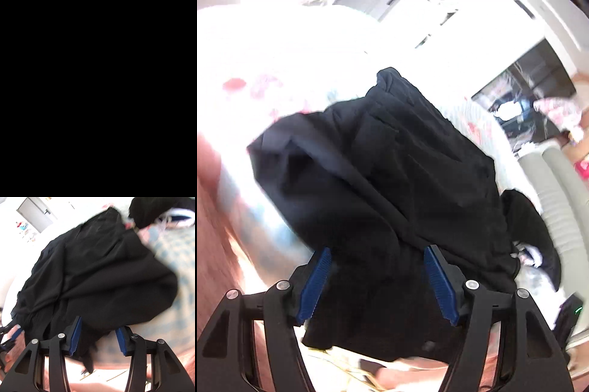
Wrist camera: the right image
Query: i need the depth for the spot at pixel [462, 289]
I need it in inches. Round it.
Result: 3 inches
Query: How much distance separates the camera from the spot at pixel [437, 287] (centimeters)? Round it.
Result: 9 centimeters
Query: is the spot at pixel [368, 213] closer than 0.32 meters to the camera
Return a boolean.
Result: True
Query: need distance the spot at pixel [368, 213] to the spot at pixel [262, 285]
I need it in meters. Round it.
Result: 0.12 meters
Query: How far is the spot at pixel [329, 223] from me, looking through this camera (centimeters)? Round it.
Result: 15 centimeters
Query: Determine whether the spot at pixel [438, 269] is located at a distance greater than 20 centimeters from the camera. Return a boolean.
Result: False
